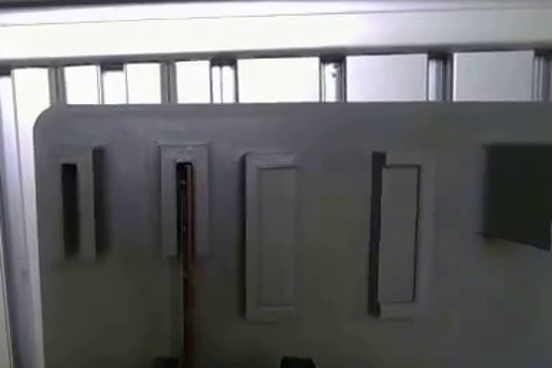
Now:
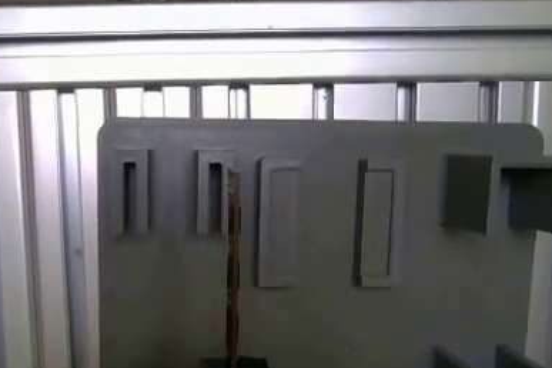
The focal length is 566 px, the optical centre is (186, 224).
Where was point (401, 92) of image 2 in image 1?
[433, 65]
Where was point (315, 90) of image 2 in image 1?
[323, 65]
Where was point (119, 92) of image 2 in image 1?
[68, 71]
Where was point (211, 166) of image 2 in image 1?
[179, 166]
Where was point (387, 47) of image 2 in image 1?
[414, 8]
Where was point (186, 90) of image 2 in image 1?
[155, 68]
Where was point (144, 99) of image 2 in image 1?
[102, 80]
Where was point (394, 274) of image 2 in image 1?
[420, 299]
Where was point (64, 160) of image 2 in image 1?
[3, 160]
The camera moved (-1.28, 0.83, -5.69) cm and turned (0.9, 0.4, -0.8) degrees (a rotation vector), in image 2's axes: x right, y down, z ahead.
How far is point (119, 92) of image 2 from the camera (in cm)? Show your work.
In image 1: (68, 71)
Lens distortion: small
Corrected for the turn = (68, 71) rotated by (-0.9, -0.4, 0.8) degrees = (66, 79)
Parallax in x = 66 - 119 = -53 px
Pixels from centre = 66 - 186 = -120 px
Depth = (focal length · move right - pixels from centre · move ahead) / parallax = (566 · (-1.28) - (-120) · (-5.69)) / (-53) = (-724.48 - 682.8) / (-53) = -1407.28 / (-53) = 26.6 cm
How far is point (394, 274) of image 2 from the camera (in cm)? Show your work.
In image 1: (420, 299)
Lens distortion: small
Corrected for the turn = (420, 299) rotated by (-0.9, -0.4, 0.8) degrees = (415, 311)
Parallax in y = 311 - 274 = 37 px
Pixels from centre = 311 - 224 = 87 px
Depth = (focal length · move down - pixels from centre · move ahead) / parallax = (566 · 0.83 - 87 · (-5.69)) / 37 = (469.78 - (-495.03)) / 37 = 964.81 / 37 = 26.1 cm
